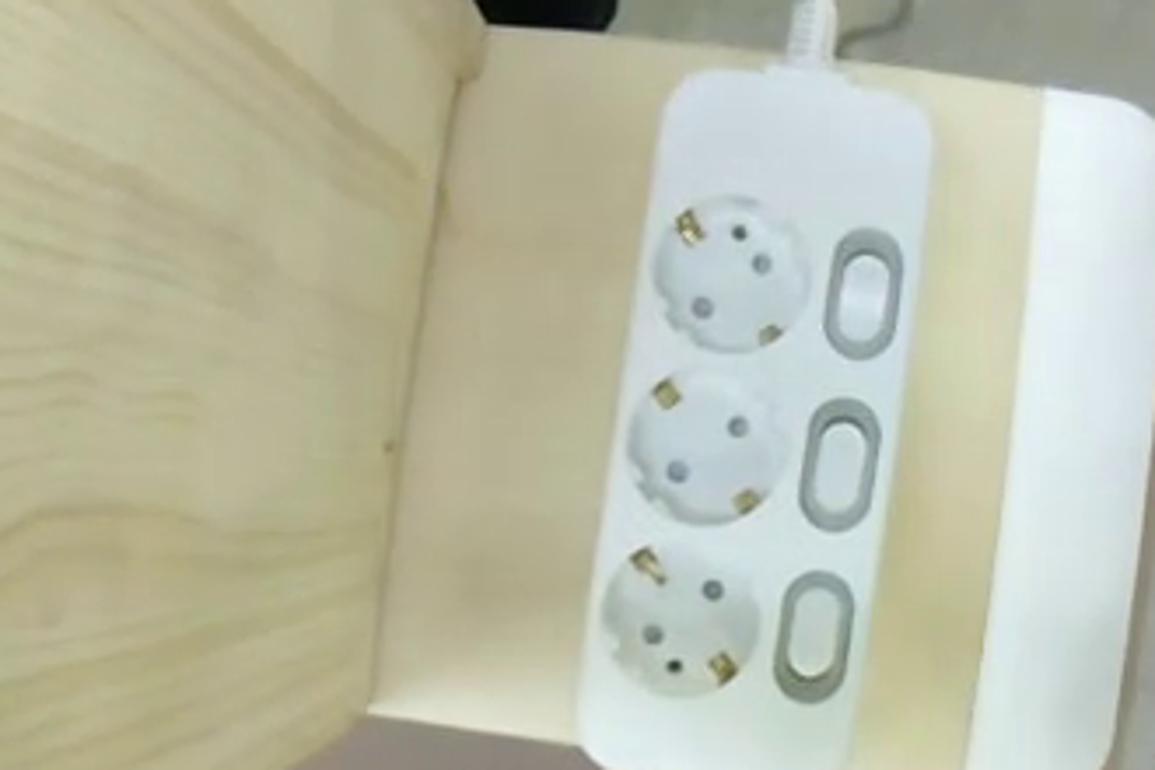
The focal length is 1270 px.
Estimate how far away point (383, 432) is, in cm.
32.8
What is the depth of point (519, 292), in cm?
34.8
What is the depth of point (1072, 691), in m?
0.34
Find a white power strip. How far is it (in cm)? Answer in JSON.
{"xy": [754, 474], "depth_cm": 30.4}
